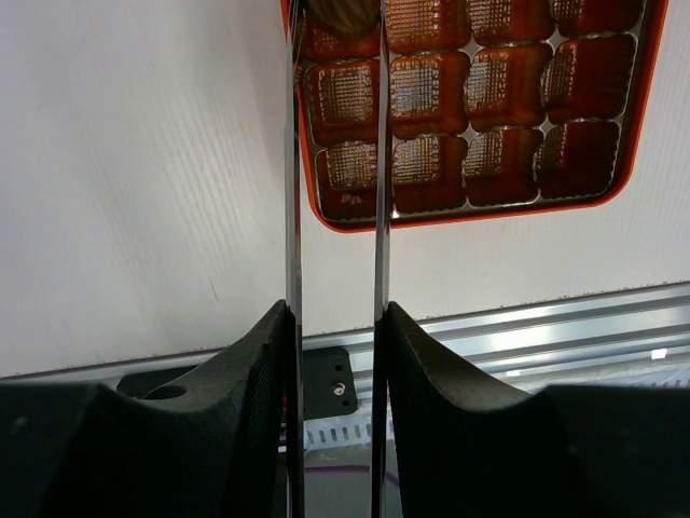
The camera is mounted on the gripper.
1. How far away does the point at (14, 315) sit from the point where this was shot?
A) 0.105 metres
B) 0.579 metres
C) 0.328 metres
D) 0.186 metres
C)
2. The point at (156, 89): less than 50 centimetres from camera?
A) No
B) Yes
B)
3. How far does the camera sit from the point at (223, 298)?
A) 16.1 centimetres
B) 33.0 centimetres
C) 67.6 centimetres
B)
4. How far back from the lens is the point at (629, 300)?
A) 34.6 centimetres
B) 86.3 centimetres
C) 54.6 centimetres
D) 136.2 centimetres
A)
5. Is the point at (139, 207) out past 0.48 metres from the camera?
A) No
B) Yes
A)
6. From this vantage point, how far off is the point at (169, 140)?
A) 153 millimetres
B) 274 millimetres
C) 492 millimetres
B)
